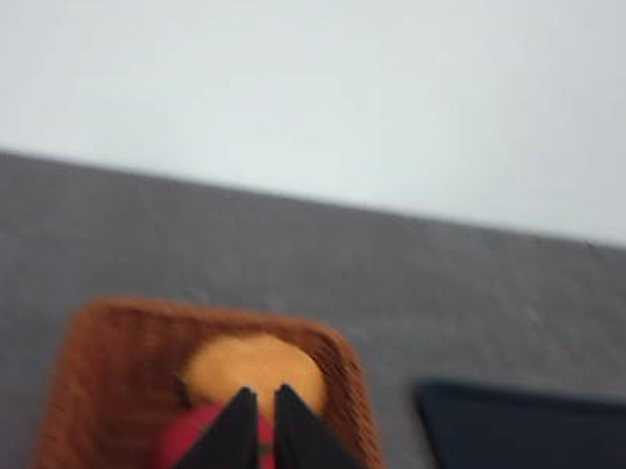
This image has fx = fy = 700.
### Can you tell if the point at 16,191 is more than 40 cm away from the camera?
yep

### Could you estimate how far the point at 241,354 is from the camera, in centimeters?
44.6

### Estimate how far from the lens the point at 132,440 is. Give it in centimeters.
44.7

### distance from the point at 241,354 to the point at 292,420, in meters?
0.345

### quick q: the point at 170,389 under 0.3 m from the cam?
nope

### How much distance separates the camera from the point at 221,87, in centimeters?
70.9

